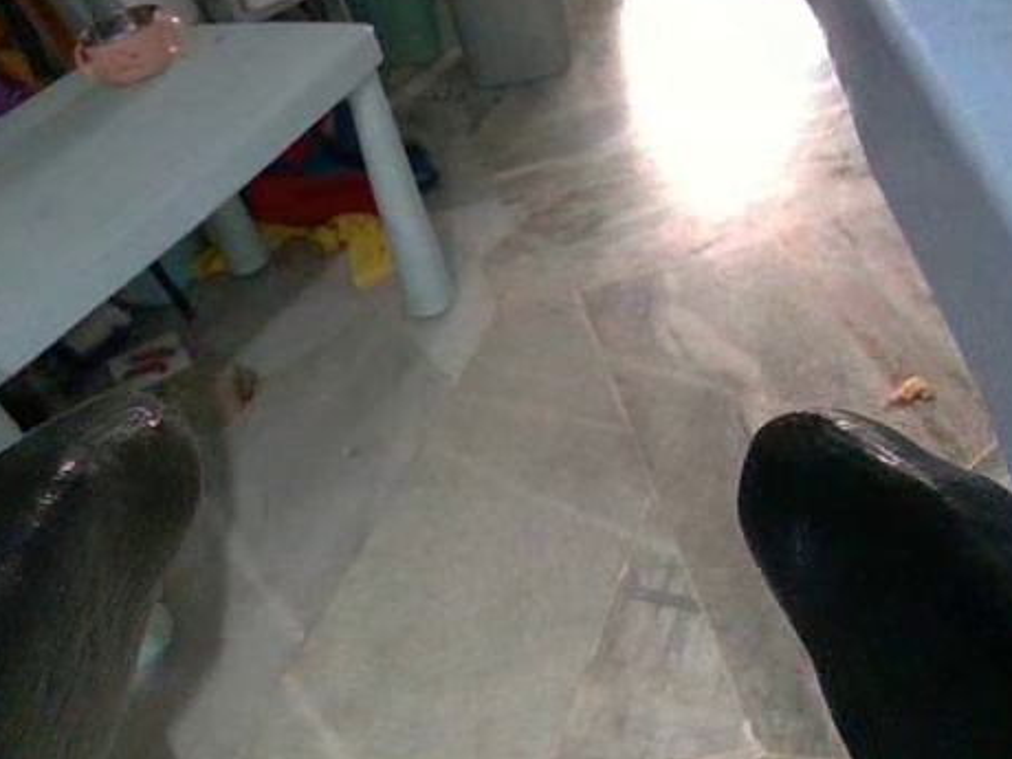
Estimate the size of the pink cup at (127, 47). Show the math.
Real span: about 15.4 cm
Endpoints: (78, 68), (182, 25)
Span in pixels = sqrt((182 - 78)^2 + (68 - 25)^2) = 113 px
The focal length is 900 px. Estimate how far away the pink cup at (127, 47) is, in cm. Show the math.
Distance = focal length * real span / span in pixels = 900 * 15.4 / 113 = 122.7 cm
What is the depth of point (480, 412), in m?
1.16
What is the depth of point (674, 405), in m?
1.07
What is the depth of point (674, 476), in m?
0.99
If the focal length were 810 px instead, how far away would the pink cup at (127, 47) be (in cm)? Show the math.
Distance = focal length * real span / span in pixels = 810 * 15.4 / 113 = 110.4 cm
